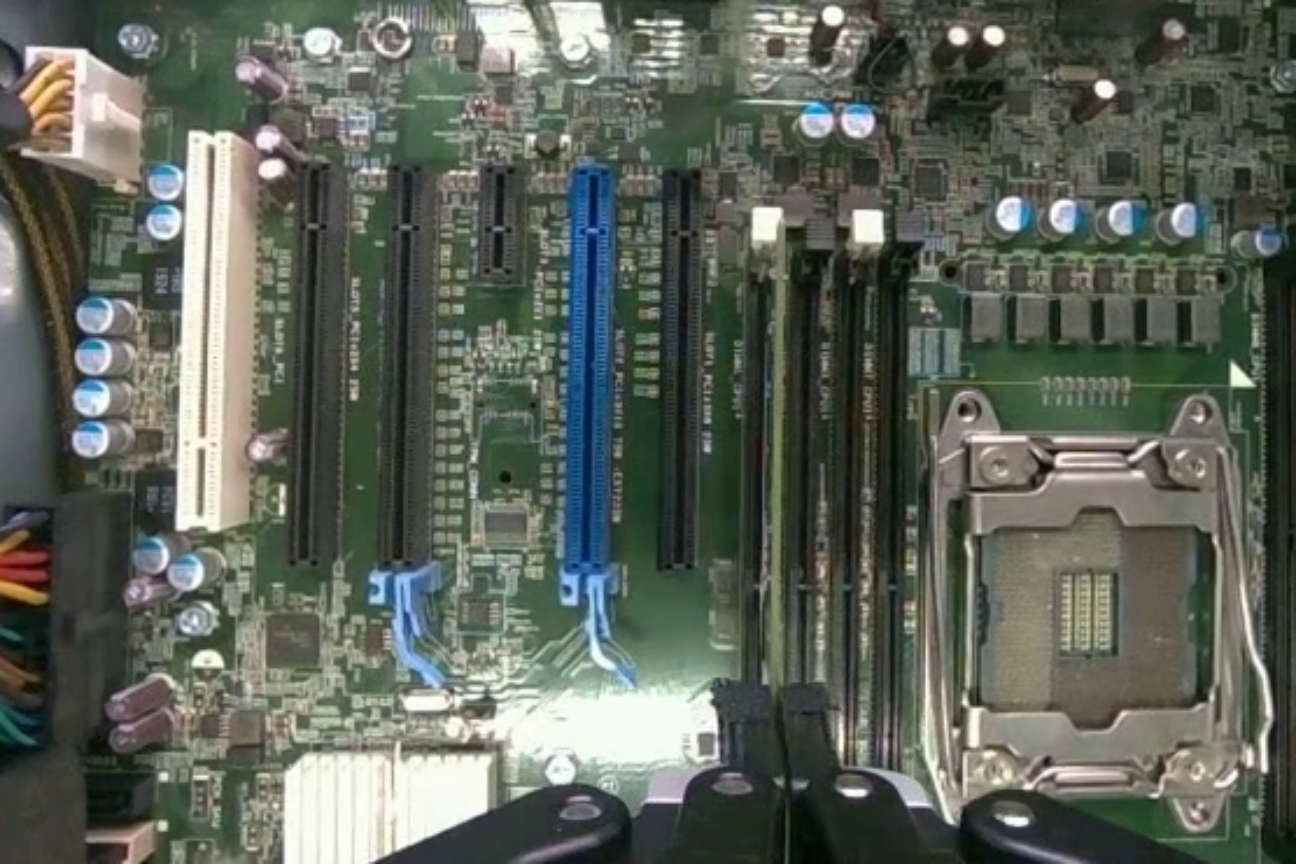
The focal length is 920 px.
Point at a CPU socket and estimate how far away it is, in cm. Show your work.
Location: (1089, 639)
Endpoints: (1093, 795), (1101, 434)
Size in the image = sqrt((1101 - 1093)**2 + (795 - 434)**2) = 361 px
Actual size ~ 8.3 cm
Depth = focal length * actual size / size in the image = 920 * 8.3 / 361 = 21.2 cm
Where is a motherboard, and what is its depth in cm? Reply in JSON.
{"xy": [772, 336], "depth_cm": 21.1}
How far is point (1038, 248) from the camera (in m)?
0.22
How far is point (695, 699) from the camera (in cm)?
21.1
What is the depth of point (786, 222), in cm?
20.9
